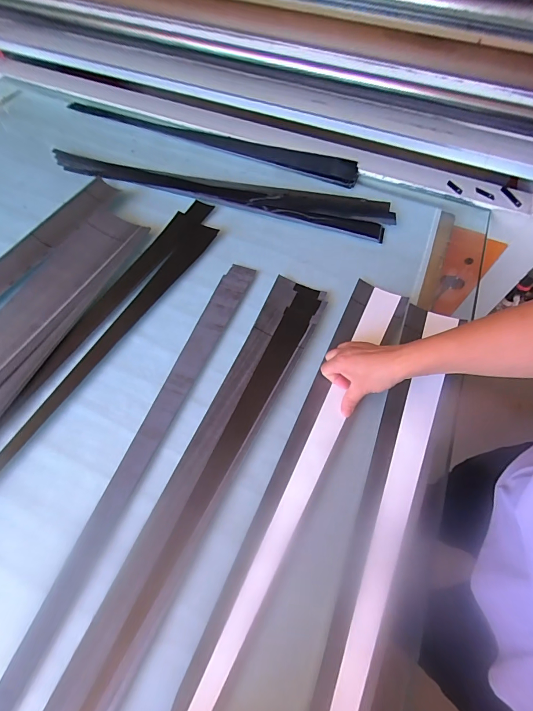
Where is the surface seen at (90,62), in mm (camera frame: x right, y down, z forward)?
(-483, -801, 945)

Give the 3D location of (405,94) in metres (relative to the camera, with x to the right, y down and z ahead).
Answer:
(0.271, -0.509, 0.674)

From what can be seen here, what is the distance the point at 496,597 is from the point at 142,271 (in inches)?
26.89

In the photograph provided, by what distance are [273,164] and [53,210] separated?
1.660ft

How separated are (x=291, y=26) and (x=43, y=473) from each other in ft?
3.477

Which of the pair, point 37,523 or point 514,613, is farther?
point 37,523

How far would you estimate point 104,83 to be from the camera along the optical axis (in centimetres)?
103.4

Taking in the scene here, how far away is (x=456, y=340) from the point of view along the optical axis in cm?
40.8

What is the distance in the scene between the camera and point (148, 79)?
2.960 ft

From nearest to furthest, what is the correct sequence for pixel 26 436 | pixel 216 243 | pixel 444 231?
pixel 26 436
pixel 216 243
pixel 444 231

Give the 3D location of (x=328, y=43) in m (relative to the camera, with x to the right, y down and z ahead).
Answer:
(0.135, -0.681, 0.755)

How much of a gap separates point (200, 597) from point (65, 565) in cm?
17.0

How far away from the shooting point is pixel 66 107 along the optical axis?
3.206 feet

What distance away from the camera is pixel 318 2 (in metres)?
1.235

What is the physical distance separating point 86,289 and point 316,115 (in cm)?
62.4

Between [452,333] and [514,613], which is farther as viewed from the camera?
[452,333]

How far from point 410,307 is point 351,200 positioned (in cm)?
29.9

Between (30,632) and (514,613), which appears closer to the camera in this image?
(514,613)

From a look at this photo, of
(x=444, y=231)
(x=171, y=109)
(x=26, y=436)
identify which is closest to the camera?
(x=26, y=436)

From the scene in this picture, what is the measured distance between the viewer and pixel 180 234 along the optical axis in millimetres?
682

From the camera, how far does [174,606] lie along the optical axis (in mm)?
399

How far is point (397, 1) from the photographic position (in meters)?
1.148

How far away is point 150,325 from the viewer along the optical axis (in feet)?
1.940
